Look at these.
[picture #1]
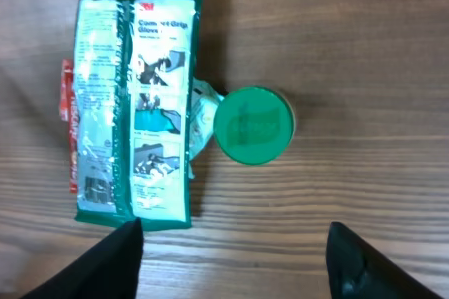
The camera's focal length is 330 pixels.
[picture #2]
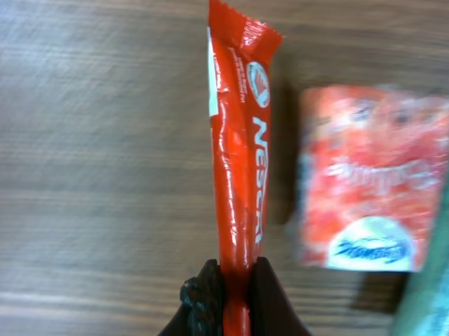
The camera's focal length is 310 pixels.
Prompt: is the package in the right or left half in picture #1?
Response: left

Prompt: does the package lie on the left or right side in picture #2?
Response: right

